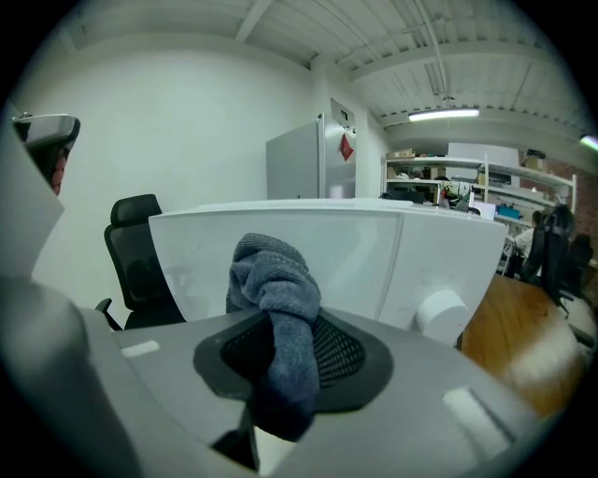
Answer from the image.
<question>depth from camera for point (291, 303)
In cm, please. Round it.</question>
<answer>Approx. 8cm.</answer>
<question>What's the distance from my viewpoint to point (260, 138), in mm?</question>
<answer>Approx. 1049mm.</answer>
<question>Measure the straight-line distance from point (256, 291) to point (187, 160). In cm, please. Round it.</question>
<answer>Approx. 116cm.</answer>
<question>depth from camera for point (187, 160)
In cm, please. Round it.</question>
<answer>Approx. 76cm.</answer>
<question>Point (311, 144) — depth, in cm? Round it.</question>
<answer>Approx. 74cm.</answer>
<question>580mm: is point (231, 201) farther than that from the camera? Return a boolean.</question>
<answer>True</answer>
